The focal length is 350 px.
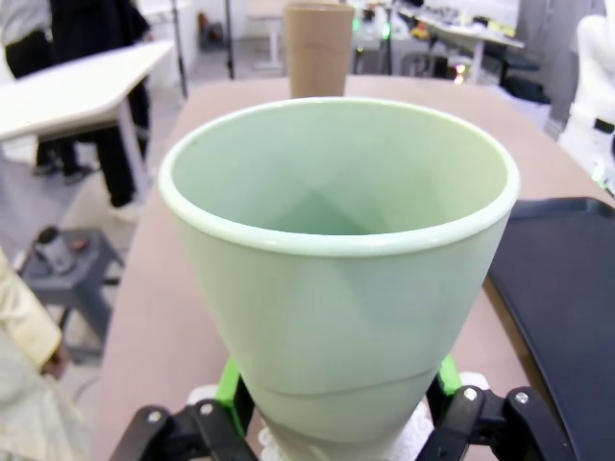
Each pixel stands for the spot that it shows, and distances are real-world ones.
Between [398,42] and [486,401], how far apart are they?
1937mm

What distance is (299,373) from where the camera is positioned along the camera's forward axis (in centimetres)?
7.1

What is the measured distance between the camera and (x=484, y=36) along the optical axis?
1582 millimetres

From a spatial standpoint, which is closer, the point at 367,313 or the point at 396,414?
the point at 367,313

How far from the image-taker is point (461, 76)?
2.428m

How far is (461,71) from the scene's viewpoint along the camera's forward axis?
243.5 centimetres

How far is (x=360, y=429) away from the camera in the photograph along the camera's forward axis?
0.091m

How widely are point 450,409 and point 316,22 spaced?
369 millimetres

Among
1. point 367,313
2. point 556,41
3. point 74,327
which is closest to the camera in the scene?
point 367,313

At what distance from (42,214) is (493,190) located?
226.4 cm

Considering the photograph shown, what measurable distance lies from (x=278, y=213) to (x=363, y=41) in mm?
1900

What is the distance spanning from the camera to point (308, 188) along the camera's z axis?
118mm

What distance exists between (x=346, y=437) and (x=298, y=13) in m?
0.380

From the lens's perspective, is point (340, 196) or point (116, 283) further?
point (116, 283)

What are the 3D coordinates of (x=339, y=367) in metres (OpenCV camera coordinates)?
(0.006, 0.026, 0.067)

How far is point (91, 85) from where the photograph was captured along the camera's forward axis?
692 mm

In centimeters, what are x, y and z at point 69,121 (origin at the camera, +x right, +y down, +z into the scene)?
(-49.5, -23.8, 58.1)

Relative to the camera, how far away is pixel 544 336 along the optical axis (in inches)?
8.19

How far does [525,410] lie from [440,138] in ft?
0.269

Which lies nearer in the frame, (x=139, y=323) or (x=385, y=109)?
(x=385, y=109)

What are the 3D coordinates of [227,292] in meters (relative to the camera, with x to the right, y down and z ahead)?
(-0.015, 0.010, 0.063)

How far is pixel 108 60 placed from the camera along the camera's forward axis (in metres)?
0.877

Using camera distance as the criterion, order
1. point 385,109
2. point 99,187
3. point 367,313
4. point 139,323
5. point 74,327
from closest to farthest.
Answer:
point 367,313
point 385,109
point 139,323
point 74,327
point 99,187
